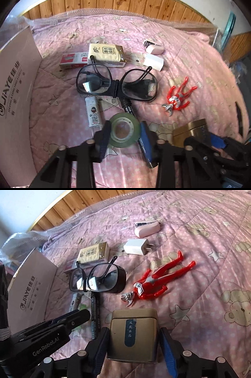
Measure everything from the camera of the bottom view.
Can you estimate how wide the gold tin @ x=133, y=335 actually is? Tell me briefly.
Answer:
I'd say 4.4 cm.
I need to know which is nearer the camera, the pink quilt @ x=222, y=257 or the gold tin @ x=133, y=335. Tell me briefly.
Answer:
Should be the gold tin.
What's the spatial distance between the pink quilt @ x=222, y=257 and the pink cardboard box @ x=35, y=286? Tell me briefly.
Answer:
Close to 43.6 cm.
